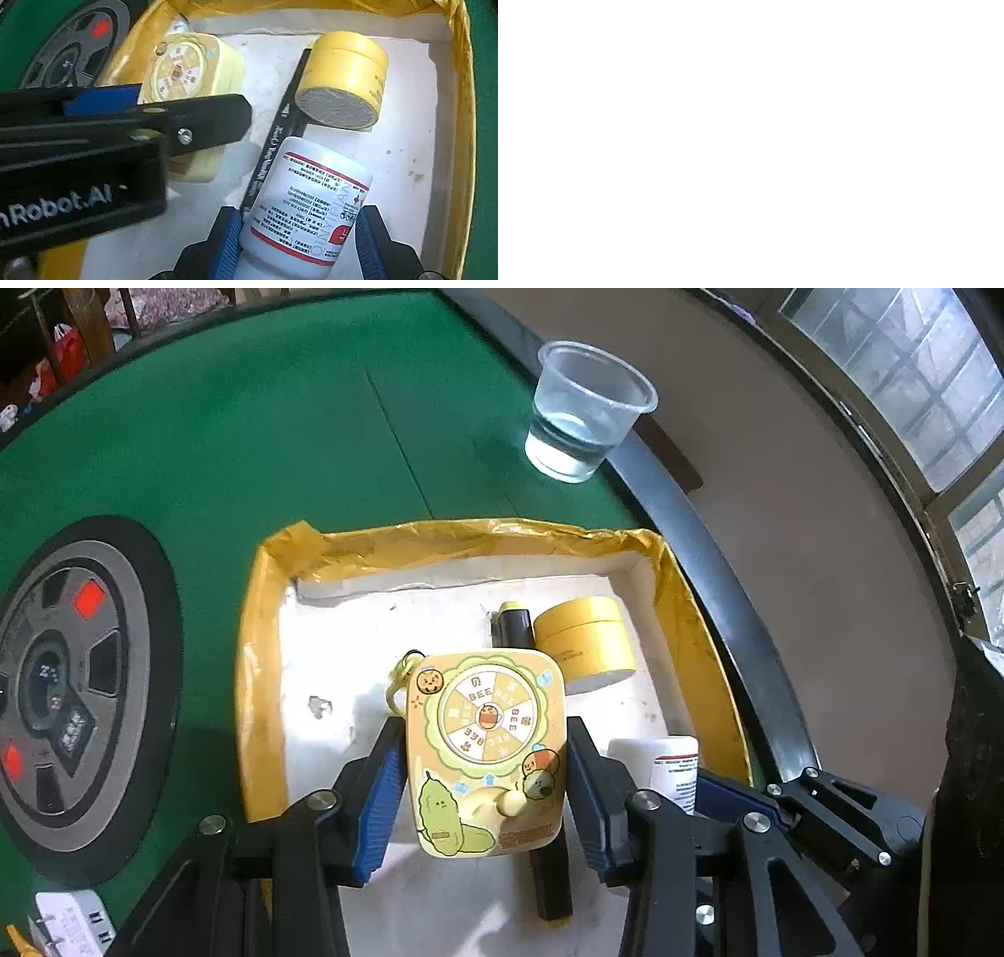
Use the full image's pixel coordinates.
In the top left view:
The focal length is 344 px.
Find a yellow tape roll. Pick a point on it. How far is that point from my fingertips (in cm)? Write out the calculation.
Where the fingertips would meet: pixel (296, 230), depth ≈ 12.9 cm
Yellow tape roll: pixel (344, 80), depth ≈ 13.9 cm
Forward = object depth - fingertip depth = 13.9 - 12.9 = 1.0 cm
Right of the fingertips ≈ 2.0 cm
Down from the fingertips ≈ -5.9 cm
Straight-line distance = √(forward² + right² + down²) = √(1.0² + 2.0² + (-5.9)²) = 6.3 cm
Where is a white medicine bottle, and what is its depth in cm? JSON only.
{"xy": [306, 226], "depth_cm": 10.2}
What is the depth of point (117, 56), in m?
0.180
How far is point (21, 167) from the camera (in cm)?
4.5
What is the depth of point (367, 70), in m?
0.143
